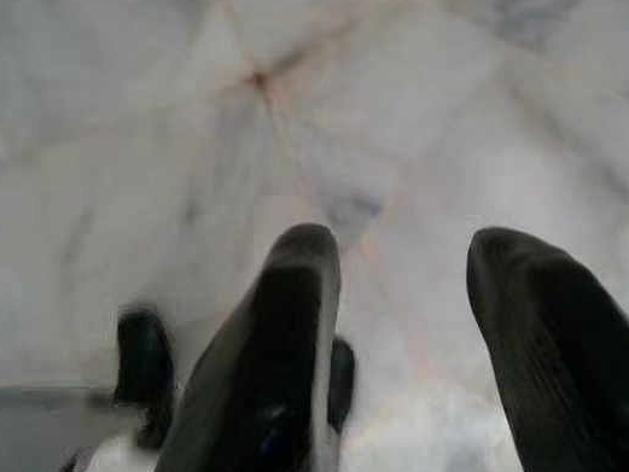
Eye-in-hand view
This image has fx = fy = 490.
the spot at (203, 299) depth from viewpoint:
27 inches
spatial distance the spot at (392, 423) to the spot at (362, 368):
3 inches
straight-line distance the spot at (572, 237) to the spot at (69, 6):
35 inches
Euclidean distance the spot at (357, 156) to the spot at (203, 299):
12 inches
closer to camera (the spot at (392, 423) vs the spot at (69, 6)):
The spot at (392, 423)
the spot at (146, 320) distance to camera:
26 inches
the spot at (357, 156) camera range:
27 inches
